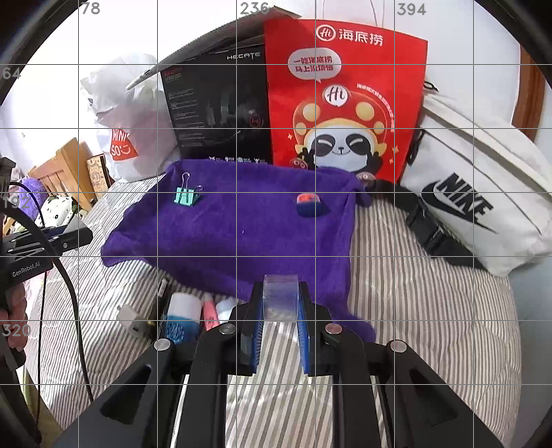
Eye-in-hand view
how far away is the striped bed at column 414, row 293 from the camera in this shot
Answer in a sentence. Measured from the camera, the striped bed at column 414, row 293 is 21.4 cm away.
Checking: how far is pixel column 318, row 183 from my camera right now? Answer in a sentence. From the viewpoint of this photo, pixel column 318, row 183 is 31.4 cm away.
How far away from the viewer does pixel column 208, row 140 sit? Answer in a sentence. The distance between the lens and pixel column 208, row 140 is 36.7 cm.
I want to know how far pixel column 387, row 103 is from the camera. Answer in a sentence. From the lens, pixel column 387, row 103 is about 23.2 cm away.
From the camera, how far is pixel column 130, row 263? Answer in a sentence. The scene depth at pixel column 130, row 263 is 26.2 cm.
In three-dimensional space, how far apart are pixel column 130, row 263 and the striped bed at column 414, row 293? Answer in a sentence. Between pixel column 130, row 263 and the striped bed at column 414, row 293, the distance is 39.5 cm.
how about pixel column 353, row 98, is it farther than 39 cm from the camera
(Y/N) N.
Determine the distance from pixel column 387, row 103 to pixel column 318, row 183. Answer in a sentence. The distance of pixel column 387, row 103 from pixel column 318, row 183 is about 16.6 cm.
